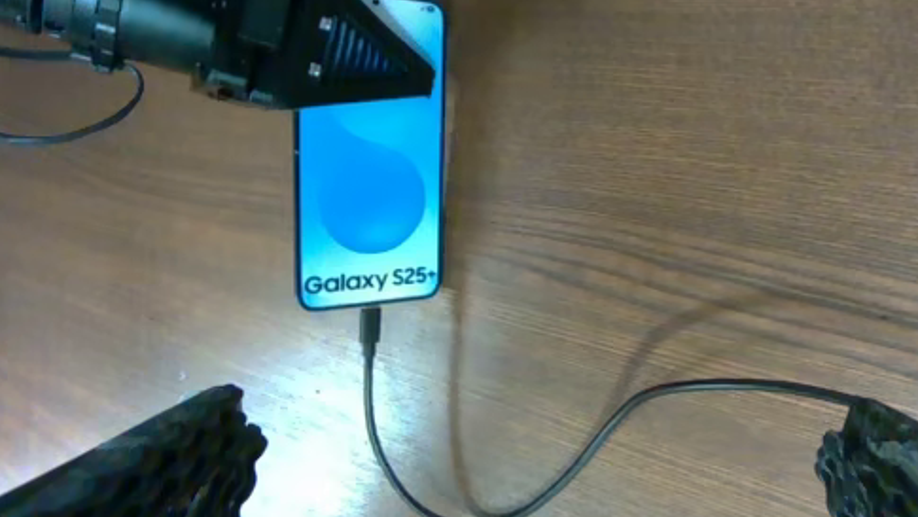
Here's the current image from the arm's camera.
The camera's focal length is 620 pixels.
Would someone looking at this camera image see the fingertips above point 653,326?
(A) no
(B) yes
A
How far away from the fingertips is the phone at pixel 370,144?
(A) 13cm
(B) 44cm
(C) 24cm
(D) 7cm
C
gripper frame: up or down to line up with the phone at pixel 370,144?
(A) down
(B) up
A
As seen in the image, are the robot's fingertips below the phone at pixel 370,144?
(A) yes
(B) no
A
